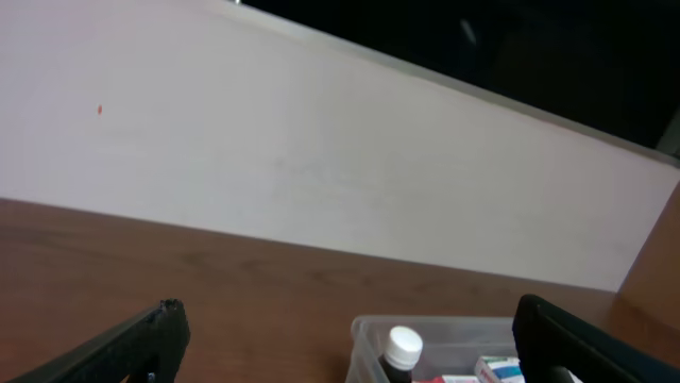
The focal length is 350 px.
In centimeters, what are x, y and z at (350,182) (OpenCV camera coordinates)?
(1.4, -1.9, 64.6)

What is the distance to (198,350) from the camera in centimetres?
36.0

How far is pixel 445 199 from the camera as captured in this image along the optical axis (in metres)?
0.709

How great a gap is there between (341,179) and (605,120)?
64.8cm

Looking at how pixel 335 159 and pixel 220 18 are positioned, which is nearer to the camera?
pixel 220 18

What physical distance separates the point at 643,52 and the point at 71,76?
43.76 inches

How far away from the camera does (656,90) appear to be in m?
0.802

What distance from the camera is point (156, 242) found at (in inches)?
20.97

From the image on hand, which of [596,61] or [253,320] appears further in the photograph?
[596,61]

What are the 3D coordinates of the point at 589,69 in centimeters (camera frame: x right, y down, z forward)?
(54.1, -26.9, 74.8)

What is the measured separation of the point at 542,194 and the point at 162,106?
780 millimetres

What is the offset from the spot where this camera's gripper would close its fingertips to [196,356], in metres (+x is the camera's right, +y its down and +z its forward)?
(-0.150, 0.135, 0.257)

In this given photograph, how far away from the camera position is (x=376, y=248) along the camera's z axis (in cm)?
70.8

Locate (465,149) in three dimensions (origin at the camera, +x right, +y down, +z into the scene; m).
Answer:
(0.245, -0.085, 0.683)

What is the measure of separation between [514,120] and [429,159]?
196mm

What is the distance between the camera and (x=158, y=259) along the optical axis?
1.614 feet

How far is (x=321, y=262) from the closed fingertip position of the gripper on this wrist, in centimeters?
54.2

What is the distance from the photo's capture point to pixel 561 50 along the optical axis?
718mm

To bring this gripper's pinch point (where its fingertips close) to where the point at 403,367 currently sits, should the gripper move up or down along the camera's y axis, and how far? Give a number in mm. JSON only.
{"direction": "down", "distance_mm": 110}

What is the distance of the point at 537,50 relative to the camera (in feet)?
2.310

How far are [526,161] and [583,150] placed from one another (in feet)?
0.497

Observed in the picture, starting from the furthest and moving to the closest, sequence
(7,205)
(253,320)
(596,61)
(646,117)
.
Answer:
1. (646,117)
2. (596,61)
3. (7,205)
4. (253,320)

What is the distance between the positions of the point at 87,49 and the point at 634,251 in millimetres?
1268

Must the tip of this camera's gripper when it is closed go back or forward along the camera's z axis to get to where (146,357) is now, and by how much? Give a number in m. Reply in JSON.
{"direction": "back", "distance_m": 0.018}

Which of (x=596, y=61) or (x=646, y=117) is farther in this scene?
(x=646, y=117)

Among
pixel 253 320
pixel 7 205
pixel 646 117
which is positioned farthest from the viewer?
pixel 646 117

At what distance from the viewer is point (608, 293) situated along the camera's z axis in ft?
3.050
